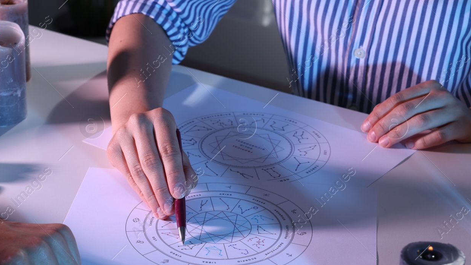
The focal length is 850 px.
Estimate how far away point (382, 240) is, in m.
0.779
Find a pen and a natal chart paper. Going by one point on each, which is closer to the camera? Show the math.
Pen: at (180, 203), depth ≈ 79.4 cm
Natal chart paper: at (269, 139), depth ≈ 93.6 cm
Depths: 79.4 < 93.6
Closer: pen
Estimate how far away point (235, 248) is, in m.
0.767
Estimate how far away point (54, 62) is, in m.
1.124
